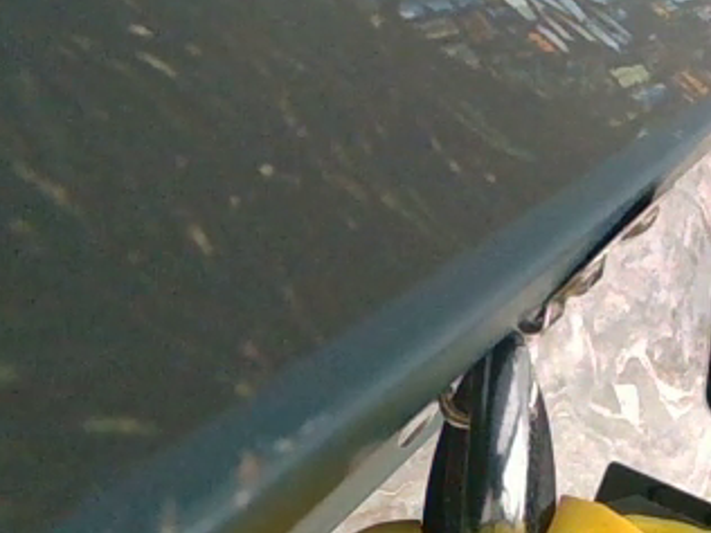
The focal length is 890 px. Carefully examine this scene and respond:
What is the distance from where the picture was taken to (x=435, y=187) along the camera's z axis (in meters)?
0.08

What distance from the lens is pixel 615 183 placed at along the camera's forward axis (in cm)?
9.4

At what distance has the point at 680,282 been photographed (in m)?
0.51

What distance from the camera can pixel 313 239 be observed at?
0.07 m

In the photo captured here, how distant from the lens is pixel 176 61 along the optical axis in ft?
0.24

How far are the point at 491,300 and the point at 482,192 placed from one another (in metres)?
0.01

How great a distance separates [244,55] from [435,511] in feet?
0.15

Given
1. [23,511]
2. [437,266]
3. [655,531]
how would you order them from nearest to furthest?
[23,511], [437,266], [655,531]

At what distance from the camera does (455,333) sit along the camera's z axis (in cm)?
7.2

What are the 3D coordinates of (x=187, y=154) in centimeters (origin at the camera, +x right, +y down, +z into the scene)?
(-1.2, -0.8, 6.8)

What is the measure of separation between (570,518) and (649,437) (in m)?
0.39

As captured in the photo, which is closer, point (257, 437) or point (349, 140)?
point (257, 437)

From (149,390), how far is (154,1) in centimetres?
3.8

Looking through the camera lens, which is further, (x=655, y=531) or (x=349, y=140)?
(x=655, y=531)

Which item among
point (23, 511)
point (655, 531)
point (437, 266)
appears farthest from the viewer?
point (655, 531)

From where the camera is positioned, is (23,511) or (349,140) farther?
(349,140)

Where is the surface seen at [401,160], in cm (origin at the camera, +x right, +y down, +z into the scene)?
(0.4, -0.9, 7.9)

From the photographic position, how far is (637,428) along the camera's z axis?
1.430 ft

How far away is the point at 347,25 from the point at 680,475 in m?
0.46

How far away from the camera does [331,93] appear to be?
0.08 meters

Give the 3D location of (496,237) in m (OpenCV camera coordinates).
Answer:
(0.013, -0.003, 0.079)

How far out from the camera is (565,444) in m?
0.37

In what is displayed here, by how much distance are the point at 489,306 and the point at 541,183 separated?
1.8 centimetres
